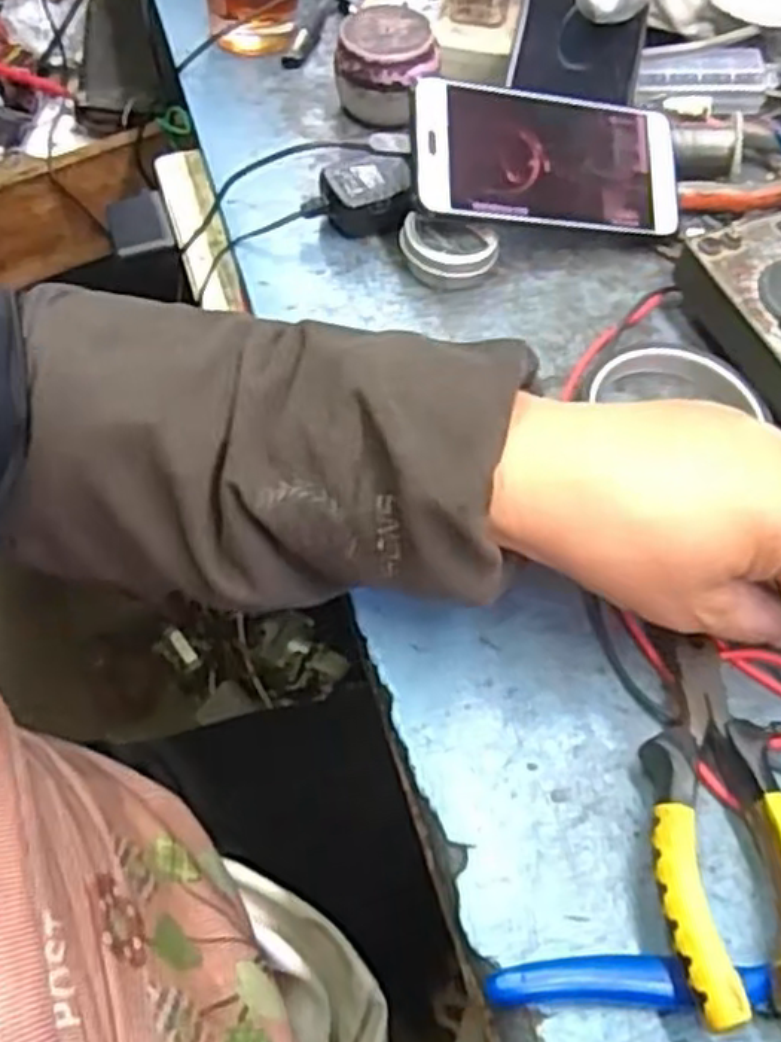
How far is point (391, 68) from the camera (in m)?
0.548
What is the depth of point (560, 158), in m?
0.514
